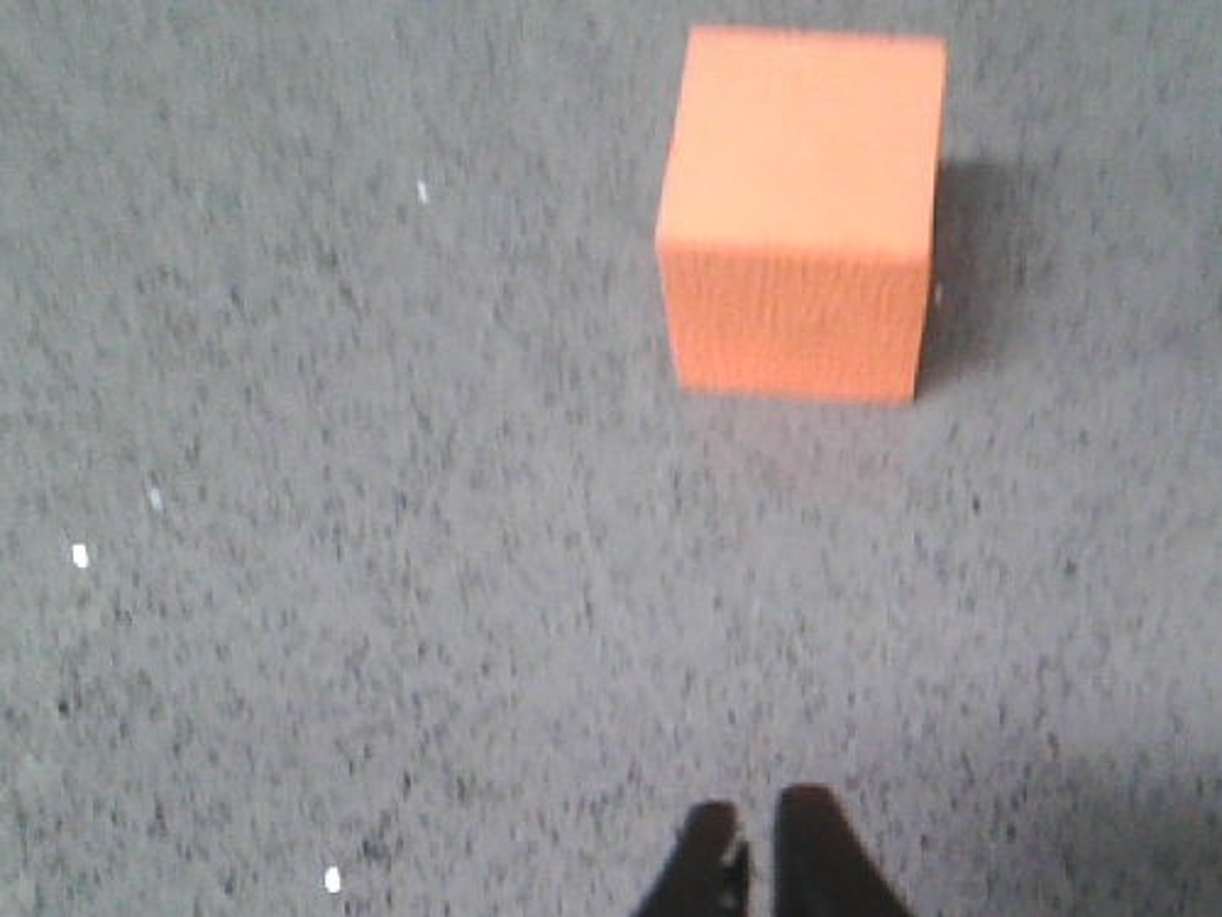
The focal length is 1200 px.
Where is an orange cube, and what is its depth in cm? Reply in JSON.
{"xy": [793, 238], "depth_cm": 25.3}
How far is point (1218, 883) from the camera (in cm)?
25.4
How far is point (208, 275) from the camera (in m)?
0.328
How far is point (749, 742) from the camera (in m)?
0.269
